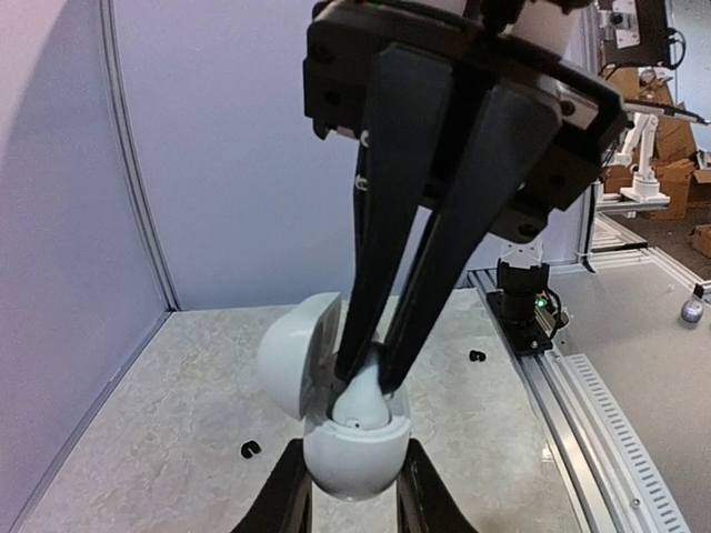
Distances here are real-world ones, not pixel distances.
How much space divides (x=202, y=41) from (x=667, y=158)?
4.306 metres

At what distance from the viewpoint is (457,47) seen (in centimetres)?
8.2

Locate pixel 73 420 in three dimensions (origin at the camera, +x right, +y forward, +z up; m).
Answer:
(-0.491, 0.501, -0.281)

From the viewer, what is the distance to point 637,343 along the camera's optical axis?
0.514 meters

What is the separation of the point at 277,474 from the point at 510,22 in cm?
12.5

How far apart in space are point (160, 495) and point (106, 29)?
2.975 ft

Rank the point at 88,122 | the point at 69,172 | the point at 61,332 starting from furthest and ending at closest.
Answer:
the point at 88,122, the point at 69,172, the point at 61,332

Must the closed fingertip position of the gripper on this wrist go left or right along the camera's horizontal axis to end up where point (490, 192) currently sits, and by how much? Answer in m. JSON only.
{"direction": "right", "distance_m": 0.029}

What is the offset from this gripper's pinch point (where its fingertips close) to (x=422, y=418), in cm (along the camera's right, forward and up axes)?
(9.5, 38.6, -16.1)

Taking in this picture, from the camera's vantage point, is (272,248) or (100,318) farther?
(272,248)

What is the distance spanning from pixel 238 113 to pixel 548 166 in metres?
0.728

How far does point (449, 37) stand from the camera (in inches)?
3.31

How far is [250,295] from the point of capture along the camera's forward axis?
2.905 feet

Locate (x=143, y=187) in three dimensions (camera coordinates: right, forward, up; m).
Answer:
(-0.488, 0.782, 0.174)

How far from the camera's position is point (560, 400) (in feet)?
1.491

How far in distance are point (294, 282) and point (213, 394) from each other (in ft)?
1.170

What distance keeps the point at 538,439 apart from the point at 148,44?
100.5 centimetres

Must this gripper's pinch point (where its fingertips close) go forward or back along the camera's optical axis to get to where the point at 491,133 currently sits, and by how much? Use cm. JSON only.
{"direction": "back", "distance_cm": 1.7}

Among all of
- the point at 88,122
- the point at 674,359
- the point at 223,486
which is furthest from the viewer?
the point at 88,122

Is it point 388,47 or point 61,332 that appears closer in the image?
point 388,47

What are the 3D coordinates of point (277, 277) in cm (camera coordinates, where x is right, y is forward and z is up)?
(-17.3, 86.0, -3.7)

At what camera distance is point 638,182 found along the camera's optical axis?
3.589 ft

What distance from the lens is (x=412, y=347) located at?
0.260ft

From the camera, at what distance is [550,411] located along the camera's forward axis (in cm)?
44.1

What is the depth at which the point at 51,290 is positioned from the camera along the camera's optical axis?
0.506 m

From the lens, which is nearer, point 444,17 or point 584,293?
point 444,17

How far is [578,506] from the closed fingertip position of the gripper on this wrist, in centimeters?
39.1
